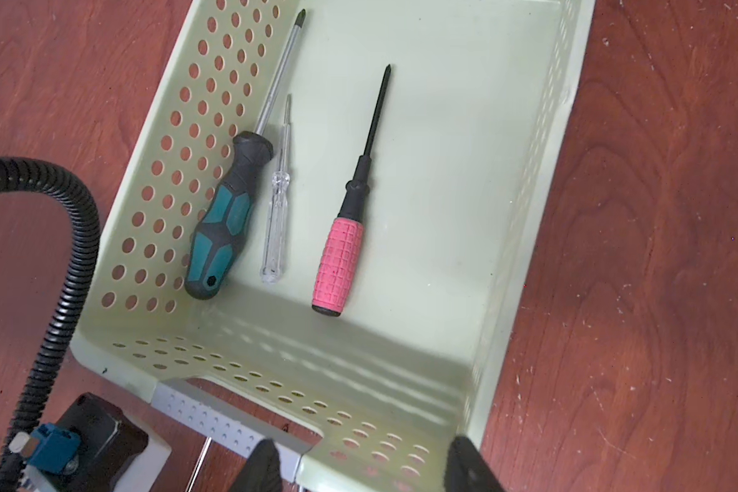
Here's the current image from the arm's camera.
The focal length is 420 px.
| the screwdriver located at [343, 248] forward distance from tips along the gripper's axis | 15.9cm |
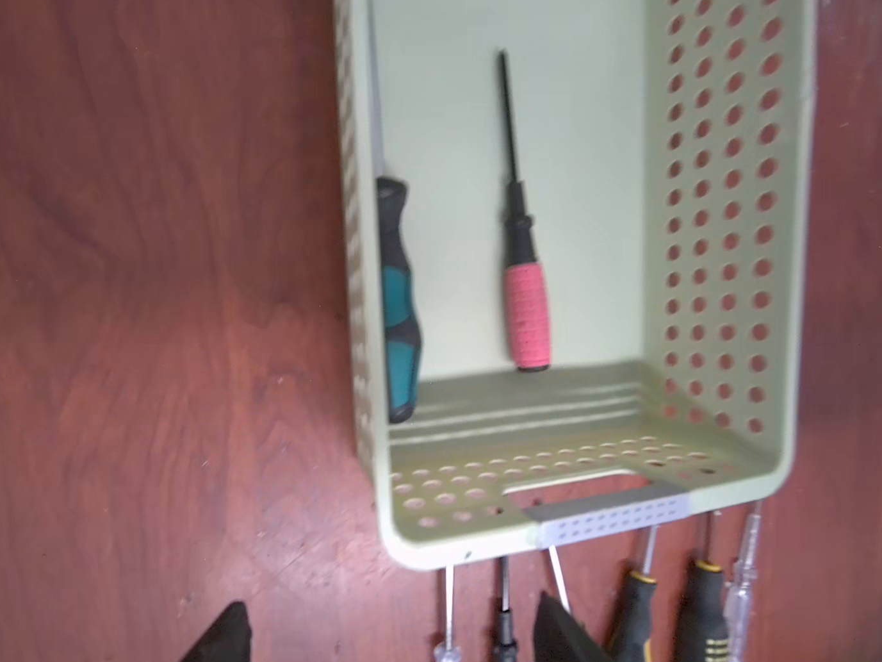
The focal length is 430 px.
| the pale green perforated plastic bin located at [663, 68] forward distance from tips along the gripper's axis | 23.7cm |
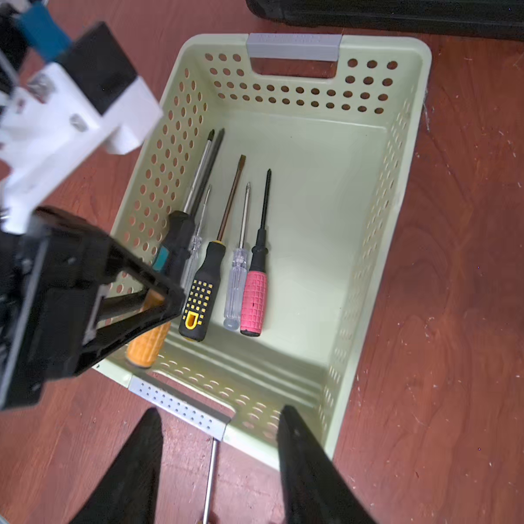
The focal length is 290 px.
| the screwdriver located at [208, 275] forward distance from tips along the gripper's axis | 18.9cm |
